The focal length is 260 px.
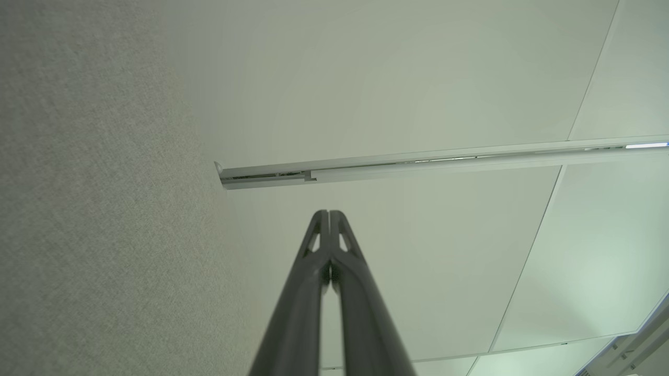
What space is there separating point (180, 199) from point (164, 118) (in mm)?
85

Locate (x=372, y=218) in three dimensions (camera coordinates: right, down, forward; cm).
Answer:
(11.9, 6.1, 82.8)

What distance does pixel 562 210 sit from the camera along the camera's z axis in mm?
878

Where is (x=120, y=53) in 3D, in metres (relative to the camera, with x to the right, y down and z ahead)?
(-0.180, -0.123, 0.205)

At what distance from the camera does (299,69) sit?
1.986ft

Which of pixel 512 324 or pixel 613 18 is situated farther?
pixel 512 324

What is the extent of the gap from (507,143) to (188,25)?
87.1cm

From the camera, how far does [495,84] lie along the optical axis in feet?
2.15

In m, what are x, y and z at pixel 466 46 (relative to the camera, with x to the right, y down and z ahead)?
(0.315, -0.371, 0.608)

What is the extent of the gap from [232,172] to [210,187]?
390 mm

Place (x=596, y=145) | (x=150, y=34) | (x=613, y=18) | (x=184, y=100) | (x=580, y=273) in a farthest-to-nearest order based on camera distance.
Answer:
(x=580, y=273)
(x=596, y=145)
(x=613, y=18)
(x=184, y=100)
(x=150, y=34)

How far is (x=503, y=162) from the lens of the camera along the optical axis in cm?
76.2

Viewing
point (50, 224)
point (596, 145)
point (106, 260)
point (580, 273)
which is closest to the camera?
point (50, 224)

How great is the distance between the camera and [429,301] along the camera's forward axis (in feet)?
3.47

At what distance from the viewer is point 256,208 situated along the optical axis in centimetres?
77.6

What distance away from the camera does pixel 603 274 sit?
3.533 feet

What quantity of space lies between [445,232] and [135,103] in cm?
88.9

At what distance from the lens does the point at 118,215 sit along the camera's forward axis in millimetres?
184

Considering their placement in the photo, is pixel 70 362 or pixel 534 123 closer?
pixel 70 362

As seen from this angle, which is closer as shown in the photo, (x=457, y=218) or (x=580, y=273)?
(x=457, y=218)

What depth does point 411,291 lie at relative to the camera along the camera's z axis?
1018 millimetres

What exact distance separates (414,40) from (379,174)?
1.129ft

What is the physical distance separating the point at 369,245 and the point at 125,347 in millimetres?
755
